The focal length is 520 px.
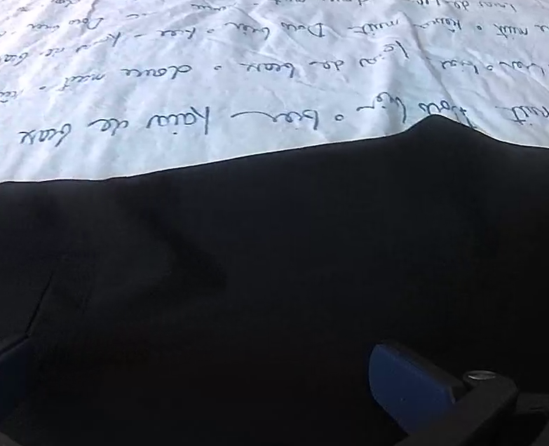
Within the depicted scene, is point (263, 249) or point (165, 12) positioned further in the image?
point (165, 12)

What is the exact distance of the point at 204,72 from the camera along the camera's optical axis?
0.331 metres

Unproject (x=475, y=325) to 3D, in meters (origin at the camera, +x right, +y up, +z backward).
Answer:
(0.075, -0.038, -0.181)

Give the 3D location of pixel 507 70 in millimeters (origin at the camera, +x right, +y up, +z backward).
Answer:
(170, 107, -338)

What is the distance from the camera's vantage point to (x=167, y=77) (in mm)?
328

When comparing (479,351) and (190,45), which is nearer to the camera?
(479,351)

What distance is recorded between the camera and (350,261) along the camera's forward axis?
204 millimetres

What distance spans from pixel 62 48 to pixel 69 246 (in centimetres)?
24.5

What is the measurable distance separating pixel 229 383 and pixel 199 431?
2.0 cm

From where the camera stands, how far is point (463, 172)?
23.9 cm

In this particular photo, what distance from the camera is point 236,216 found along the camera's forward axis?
0.220 m

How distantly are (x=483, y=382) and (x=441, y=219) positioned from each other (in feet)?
0.437

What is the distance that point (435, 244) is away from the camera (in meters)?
0.210

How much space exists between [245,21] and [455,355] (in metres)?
0.317

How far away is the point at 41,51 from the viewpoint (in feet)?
1.247

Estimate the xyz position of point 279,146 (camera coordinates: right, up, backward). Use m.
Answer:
(0.003, 0.040, -0.269)

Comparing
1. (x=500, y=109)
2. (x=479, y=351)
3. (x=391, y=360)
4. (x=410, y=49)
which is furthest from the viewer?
(x=410, y=49)

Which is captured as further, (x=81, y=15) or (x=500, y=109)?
(x=81, y=15)

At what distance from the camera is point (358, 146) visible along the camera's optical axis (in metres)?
0.247

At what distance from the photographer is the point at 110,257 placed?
0.201 meters

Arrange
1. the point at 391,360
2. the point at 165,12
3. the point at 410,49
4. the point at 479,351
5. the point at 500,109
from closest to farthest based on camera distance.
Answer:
1. the point at 391,360
2. the point at 479,351
3. the point at 500,109
4. the point at 410,49
5. the point at 165,12

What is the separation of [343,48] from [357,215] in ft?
0.598

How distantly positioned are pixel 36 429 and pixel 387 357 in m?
0.113
